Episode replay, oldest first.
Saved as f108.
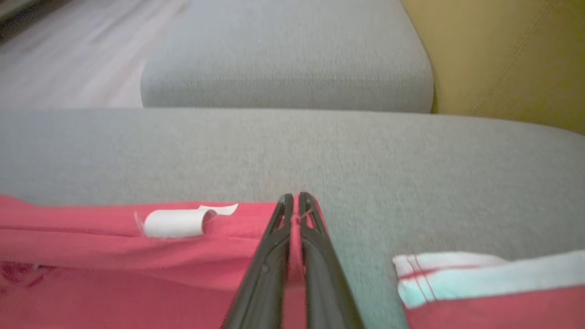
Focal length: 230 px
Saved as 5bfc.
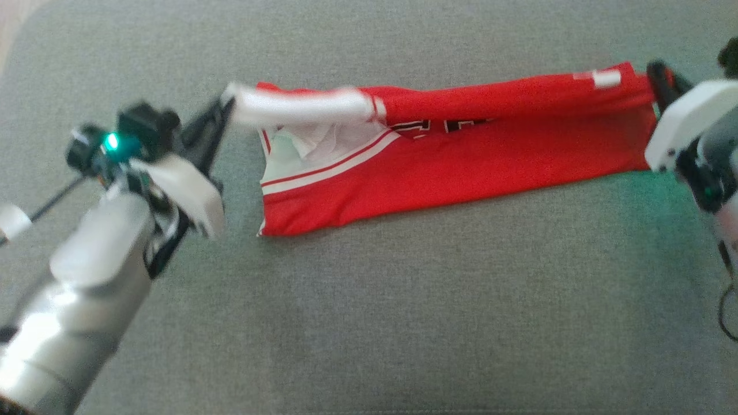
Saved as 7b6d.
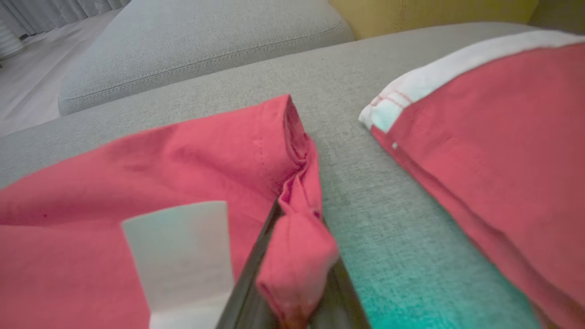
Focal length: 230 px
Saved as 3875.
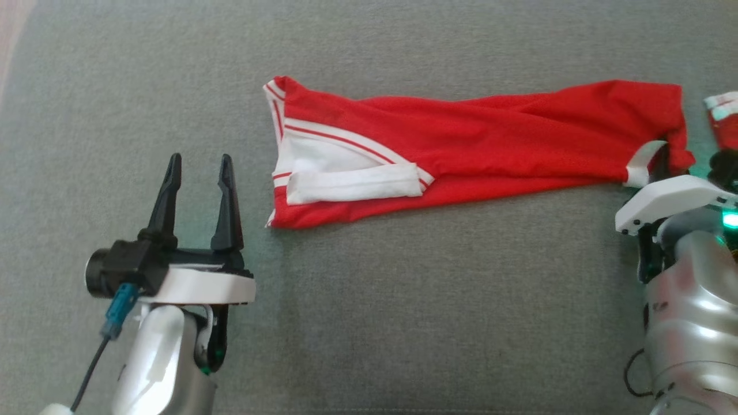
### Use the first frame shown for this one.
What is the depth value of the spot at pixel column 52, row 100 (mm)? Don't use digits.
Nine hundred sixty-eight millimetres

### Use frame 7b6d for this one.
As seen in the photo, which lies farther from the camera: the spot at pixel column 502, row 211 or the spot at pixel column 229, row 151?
The spot at pixel column 229, row 151

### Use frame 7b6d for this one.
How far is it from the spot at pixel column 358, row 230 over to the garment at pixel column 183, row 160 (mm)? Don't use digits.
One hundred one millimetres

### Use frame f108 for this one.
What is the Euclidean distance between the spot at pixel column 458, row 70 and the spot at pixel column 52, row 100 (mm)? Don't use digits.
One thousand five hundred two millimetres

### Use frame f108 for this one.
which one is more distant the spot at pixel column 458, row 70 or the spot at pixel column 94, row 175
The spot at pixel column 458, row 70

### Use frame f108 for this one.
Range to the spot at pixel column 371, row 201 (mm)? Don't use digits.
One hundred eighty-five millimetres

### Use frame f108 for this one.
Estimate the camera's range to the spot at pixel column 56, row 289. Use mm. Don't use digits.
One hundred forty-seven millimetres

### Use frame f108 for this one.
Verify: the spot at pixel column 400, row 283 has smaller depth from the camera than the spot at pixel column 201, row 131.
Yes

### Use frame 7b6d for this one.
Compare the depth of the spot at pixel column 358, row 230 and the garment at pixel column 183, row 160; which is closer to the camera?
The spot at pixel column 358, row 230

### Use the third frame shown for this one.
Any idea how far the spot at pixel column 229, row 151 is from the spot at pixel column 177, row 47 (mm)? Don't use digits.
Three hundred sixty-one millimetres

